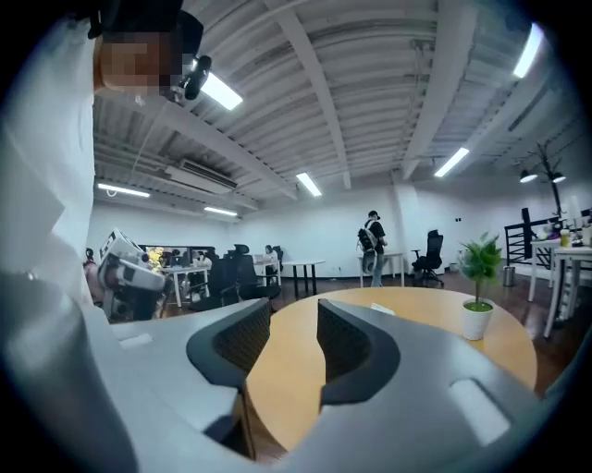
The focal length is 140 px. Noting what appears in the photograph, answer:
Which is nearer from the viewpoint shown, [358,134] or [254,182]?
[358,134]

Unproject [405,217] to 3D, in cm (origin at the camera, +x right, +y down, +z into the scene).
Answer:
(302.3, -35.6, 317.5)

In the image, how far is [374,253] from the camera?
2.25 meters

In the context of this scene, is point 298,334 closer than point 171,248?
Yes

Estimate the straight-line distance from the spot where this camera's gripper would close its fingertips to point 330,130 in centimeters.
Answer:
241.4

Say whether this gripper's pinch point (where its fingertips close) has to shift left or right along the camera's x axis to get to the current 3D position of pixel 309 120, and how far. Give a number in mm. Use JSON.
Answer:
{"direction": "right", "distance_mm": 261}

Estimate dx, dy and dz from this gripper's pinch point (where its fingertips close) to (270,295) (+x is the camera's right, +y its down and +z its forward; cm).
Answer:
(-32.9, 87.8, 178.2)

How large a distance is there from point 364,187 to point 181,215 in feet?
20.52

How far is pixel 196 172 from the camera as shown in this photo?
2.37 meters

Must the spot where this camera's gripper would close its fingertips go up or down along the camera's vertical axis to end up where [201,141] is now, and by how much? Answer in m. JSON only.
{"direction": "up", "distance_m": 1.431}

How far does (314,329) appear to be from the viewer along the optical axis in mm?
499

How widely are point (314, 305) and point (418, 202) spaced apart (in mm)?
4451

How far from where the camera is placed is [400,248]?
10.931ft

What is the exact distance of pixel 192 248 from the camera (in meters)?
4.51

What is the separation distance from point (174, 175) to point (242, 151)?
1585 mm

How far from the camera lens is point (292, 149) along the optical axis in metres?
2.63

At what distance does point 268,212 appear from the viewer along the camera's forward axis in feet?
17.20

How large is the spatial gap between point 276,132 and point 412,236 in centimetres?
404.4

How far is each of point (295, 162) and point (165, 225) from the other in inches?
182.70

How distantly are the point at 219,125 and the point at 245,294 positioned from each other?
2694 millimetres

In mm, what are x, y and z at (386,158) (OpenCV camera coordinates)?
(2348, -1842, 2933)

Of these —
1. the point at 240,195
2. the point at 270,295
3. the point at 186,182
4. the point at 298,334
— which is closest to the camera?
the point at 298,334

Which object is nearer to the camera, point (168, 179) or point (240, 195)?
point (168, 179)

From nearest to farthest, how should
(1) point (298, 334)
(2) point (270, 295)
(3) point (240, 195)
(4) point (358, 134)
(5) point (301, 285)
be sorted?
(1) point (298, 334), (2) point (270, 295), (4) point (358, 134), (5) point (301, 285), (3) point (240, 195)

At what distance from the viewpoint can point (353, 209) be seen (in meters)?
3.98

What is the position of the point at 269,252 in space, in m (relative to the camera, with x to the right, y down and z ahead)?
(-0.778, 0.706, 4.399)

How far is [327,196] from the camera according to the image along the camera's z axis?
14.235 ft
